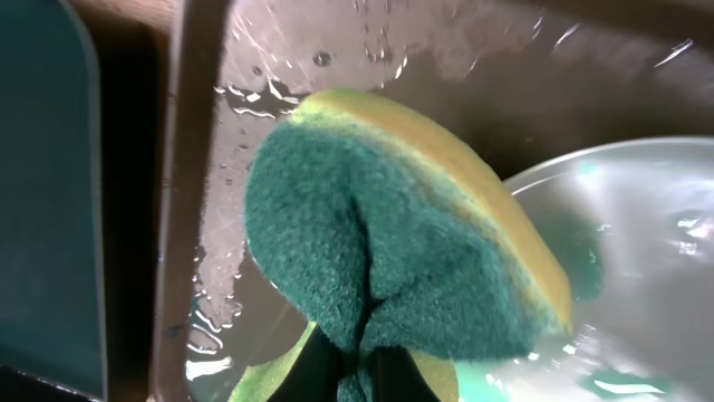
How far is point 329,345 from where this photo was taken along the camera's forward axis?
0.239 feet

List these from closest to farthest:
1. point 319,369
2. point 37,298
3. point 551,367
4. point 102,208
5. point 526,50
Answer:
point 319,369 < point 526,50 < point 102,208 < point 551,367 < point 37,298

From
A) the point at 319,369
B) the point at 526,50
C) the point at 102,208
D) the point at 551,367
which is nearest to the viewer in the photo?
the point at 319,369

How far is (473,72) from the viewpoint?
135mm

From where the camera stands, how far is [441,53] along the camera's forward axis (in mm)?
135

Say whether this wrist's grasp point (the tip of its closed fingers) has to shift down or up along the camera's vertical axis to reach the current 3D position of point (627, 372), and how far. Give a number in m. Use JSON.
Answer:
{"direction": "down", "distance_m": 0.044}

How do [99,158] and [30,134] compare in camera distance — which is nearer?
[99,158]

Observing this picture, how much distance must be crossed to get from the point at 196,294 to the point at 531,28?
0.203 meters

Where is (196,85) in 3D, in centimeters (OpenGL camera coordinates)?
(-6.9, 5.0, -15.6)

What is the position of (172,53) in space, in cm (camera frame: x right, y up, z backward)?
(-8.1, 6.5, -15.8)

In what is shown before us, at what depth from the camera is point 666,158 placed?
13.0 centimetres

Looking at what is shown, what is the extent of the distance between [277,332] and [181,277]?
6.0cm

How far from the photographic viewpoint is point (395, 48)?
0.138 metres

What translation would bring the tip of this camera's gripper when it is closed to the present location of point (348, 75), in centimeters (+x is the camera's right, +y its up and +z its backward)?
(-0.2, 8.4, -5.0)

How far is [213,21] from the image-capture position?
0.484 ft

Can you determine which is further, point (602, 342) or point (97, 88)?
point (602, 342)

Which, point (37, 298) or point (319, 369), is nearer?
point (319, 369)

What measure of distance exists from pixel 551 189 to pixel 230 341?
0.608 feet

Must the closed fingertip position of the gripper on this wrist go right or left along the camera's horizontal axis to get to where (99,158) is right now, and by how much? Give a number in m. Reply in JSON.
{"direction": "left", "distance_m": 0.100}

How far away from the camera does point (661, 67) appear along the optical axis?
12.3cm

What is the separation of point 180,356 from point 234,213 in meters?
0.110

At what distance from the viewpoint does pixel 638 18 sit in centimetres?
11.9

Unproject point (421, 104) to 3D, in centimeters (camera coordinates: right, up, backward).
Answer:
(2.5, 3.8, -14.3)

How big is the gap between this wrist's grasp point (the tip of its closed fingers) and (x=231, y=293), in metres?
0.123

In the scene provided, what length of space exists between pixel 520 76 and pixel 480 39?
0.066 ft

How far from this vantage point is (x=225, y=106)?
0.527ft

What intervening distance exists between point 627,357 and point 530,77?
13.3 centimetres
